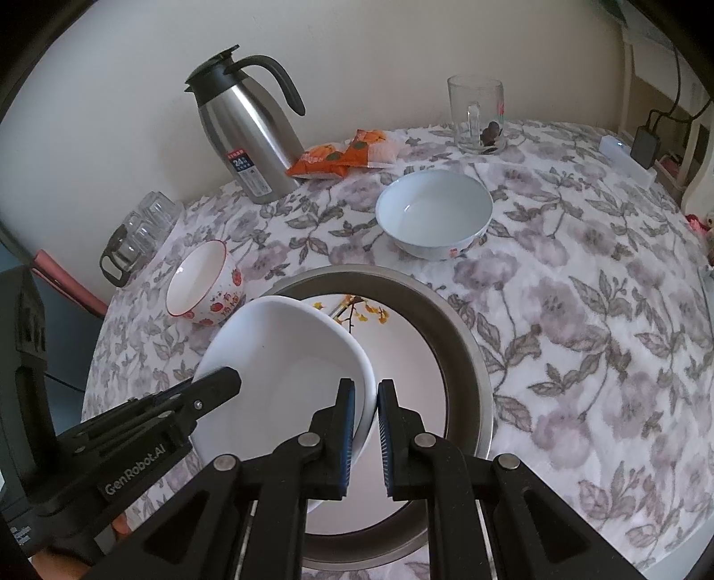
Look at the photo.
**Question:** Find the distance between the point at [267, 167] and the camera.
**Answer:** approximately 36.4 centimeters

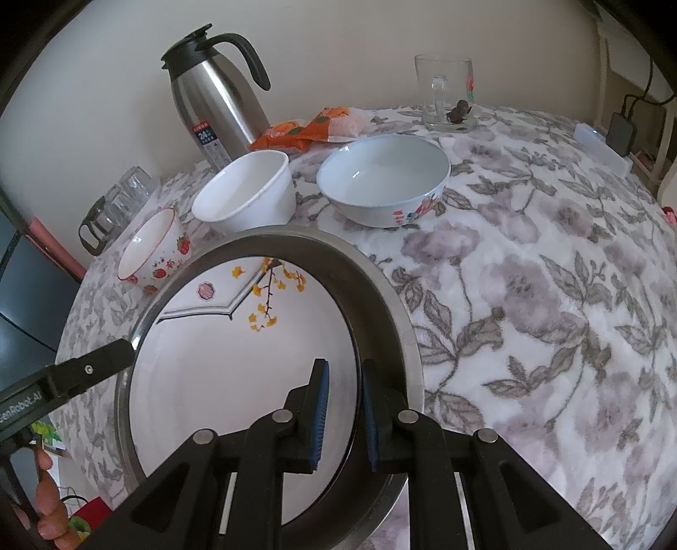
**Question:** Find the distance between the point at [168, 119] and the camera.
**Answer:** approximately 40.0 centimeters

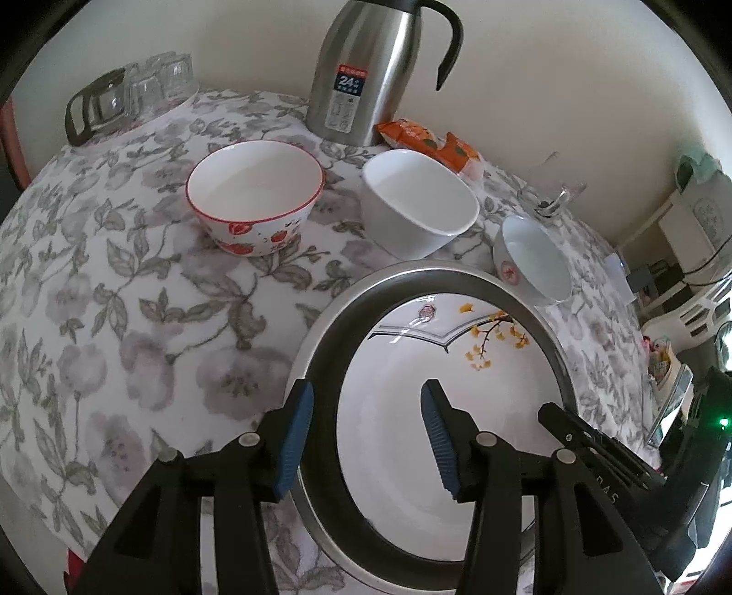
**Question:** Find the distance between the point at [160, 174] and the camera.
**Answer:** approximately 23.9 centimeters

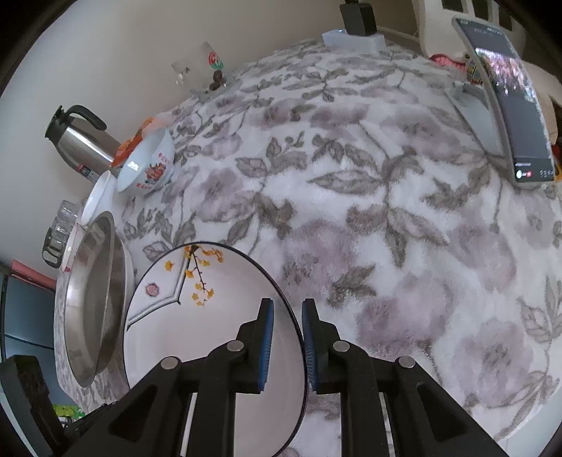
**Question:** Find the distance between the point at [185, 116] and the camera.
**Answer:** approximately 34.4 centimeters

